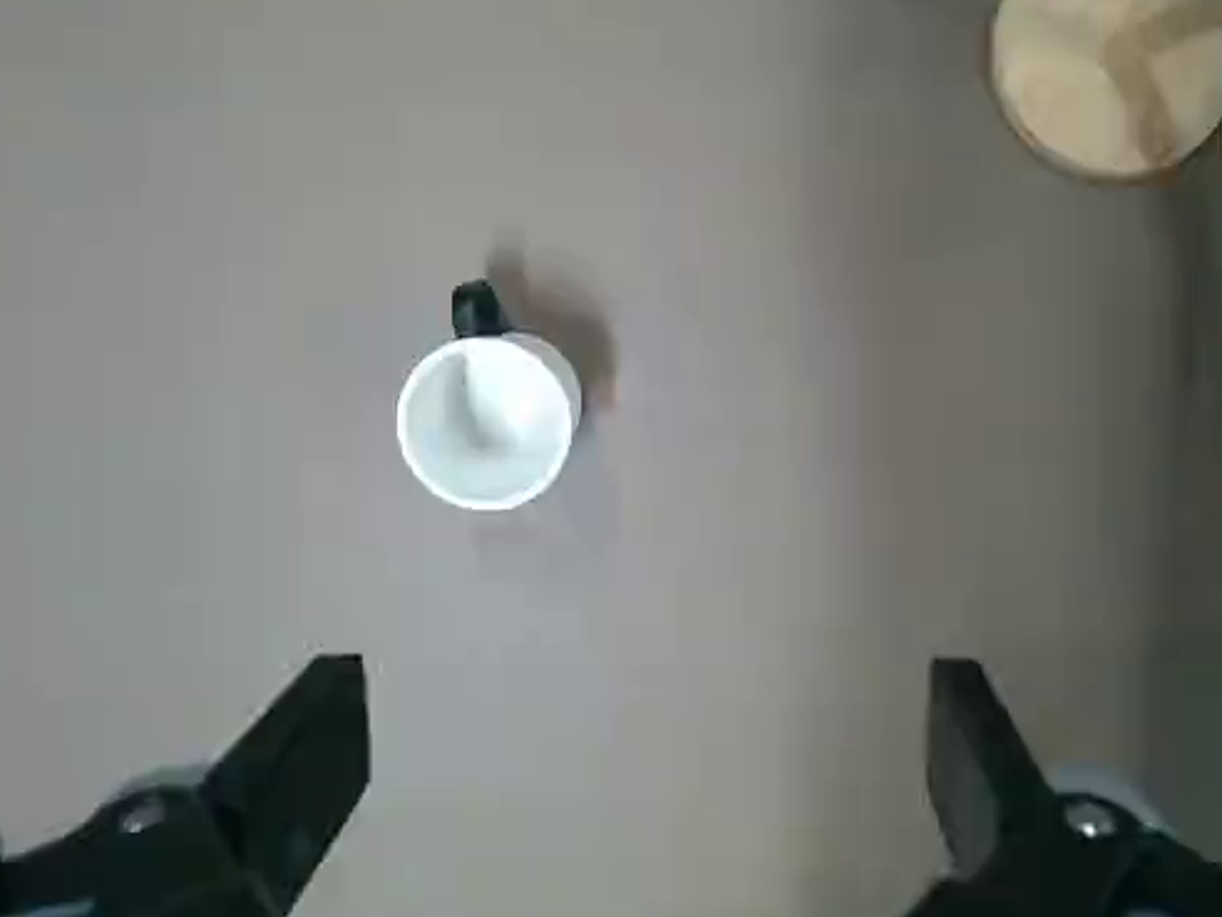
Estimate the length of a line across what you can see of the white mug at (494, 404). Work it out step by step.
True span ≈ 10.6 cm
Opposite edges: (445, 497), (531, 335)
Apparent span = √((531 − 445)² + (497 − 335)²) = 183 px
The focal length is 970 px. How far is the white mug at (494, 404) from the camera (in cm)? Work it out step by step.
Distance = focal length × true span / apparent span = 970 × 10.6 / 183 = 56.2 cm
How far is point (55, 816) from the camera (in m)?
0.638
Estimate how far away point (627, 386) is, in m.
0.609
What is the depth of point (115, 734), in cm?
63.5
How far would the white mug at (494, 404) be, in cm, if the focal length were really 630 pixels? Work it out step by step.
Distance = focal length × true span / apparent span = 630 × 10.6 / 183 = 36.5 cm
